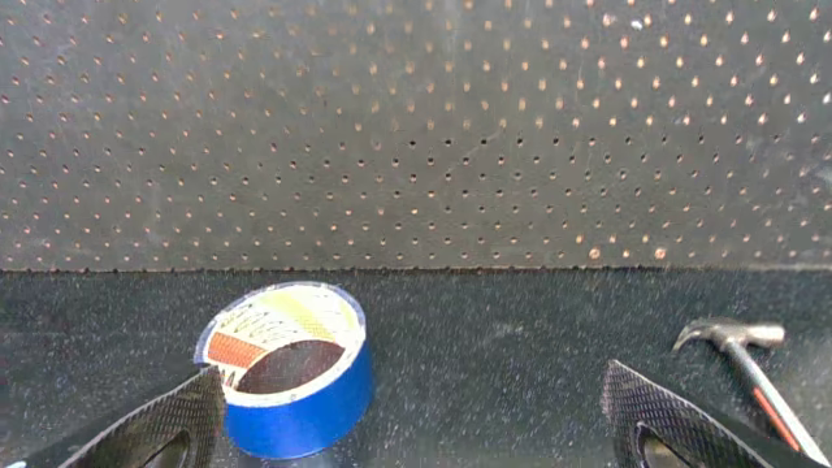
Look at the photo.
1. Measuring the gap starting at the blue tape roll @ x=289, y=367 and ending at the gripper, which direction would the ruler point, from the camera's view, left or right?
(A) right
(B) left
(A) right
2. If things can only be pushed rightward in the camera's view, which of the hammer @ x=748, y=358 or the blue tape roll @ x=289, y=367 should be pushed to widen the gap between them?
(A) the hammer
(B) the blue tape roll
(A) the hammer
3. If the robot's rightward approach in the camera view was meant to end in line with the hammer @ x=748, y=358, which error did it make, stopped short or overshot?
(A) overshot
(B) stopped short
(B) stopped short
